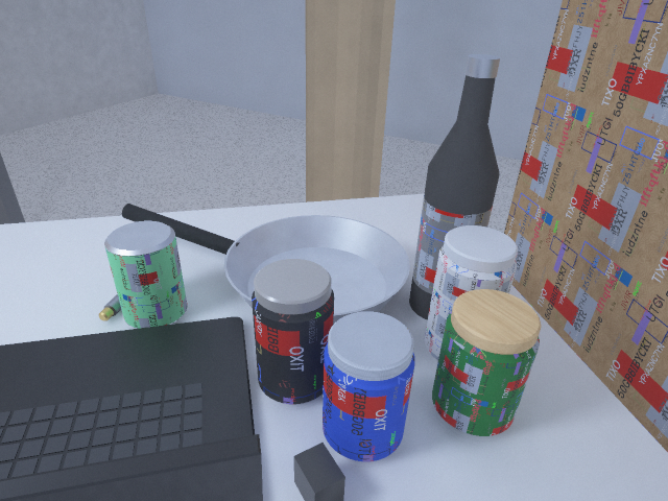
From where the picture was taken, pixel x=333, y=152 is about 70.5 inches away.
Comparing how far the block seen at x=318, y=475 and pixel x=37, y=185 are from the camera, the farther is pixel x=37, y=185.
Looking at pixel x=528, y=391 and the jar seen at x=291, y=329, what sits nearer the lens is the jar seen at x=291, y=329.
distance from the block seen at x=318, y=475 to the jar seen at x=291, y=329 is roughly 4.6 inches
